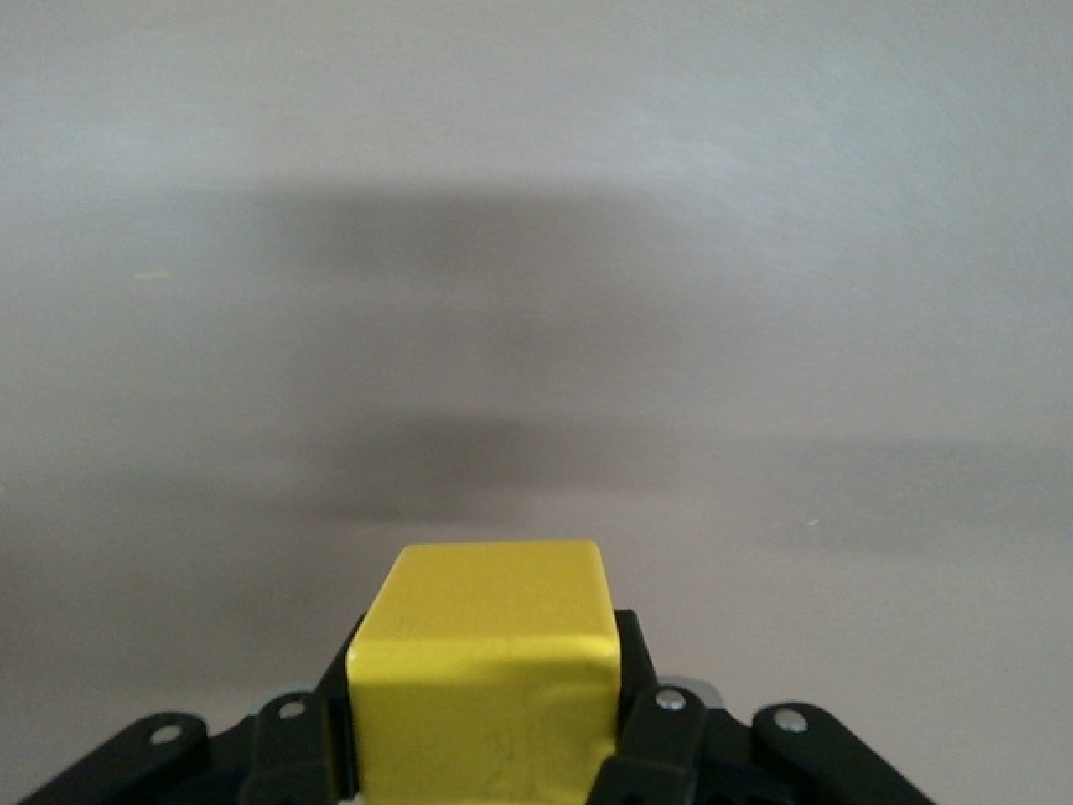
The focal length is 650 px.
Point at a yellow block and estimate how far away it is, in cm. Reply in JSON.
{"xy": [482, 658], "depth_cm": 11.8}
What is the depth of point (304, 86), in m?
0.257
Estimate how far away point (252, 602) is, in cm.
33.4
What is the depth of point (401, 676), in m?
0.118
